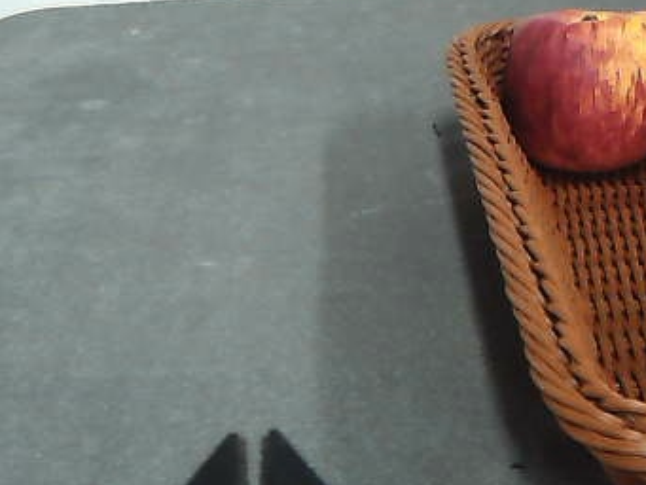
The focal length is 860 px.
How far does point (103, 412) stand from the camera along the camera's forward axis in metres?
0.301

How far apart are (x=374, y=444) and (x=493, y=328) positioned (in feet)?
0.245

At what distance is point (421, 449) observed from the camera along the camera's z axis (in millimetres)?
281

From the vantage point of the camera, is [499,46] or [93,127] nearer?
[499,46]

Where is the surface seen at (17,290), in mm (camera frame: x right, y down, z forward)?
(-133, 21, 367)

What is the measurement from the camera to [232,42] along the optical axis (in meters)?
0.629

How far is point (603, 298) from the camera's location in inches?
12.85

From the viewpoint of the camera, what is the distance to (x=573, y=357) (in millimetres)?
222

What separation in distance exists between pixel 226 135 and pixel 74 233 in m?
0.120

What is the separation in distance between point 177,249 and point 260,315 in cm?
6.7

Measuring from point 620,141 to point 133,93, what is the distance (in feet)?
1.014

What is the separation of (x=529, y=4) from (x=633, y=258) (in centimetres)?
35.6

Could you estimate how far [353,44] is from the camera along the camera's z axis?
606mm

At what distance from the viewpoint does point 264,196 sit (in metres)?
0.428

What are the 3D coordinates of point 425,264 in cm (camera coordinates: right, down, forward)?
(4.3, 0.9, 37.0)

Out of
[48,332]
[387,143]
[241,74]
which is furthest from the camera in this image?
[241,74]

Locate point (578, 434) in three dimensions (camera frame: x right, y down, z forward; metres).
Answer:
(0.060, 0.045, 0.208)

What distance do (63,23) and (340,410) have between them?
522 mm

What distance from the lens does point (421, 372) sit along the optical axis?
313 mm

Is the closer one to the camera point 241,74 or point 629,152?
point 629,152

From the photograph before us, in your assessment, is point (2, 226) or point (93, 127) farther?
point (93, 127)

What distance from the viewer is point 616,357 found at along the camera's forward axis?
0.984 feet

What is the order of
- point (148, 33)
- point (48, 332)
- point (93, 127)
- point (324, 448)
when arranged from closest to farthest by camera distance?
point (324, 448), point (48, 332), point (93, 127), point (148, 33)
